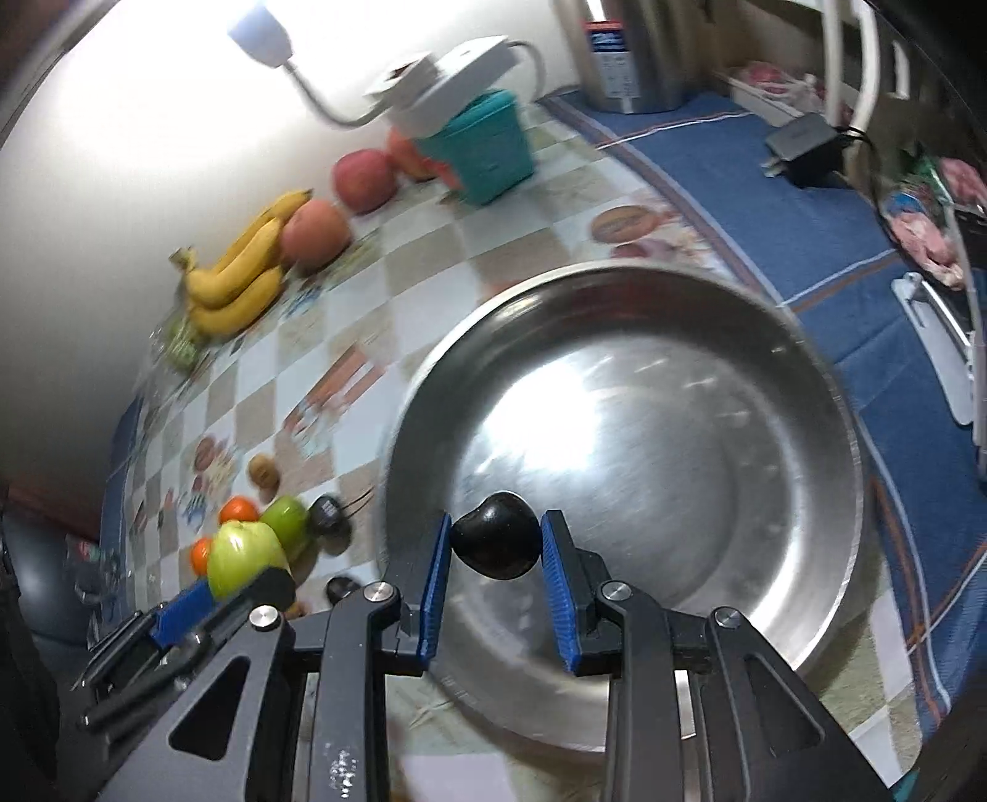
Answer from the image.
To grasp the dark plum seen at (495, 545), the gripper must open about 28 millimeters.
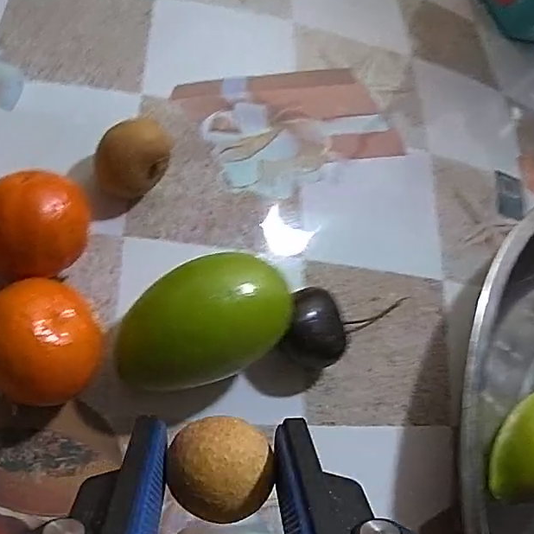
To grasp the large green oval fruit seen at (202, 321), the gripper must open about 36 millimeters.
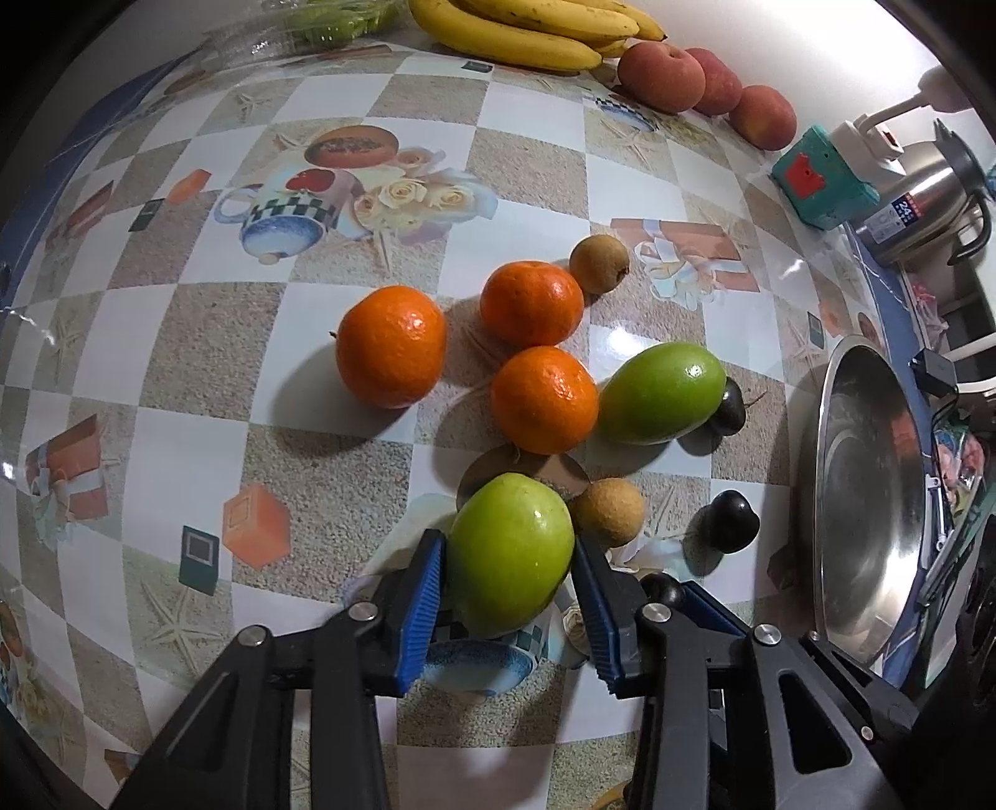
To grasp the round green fruit seen at (511, 564), the gripper must open about 38 millimeters.
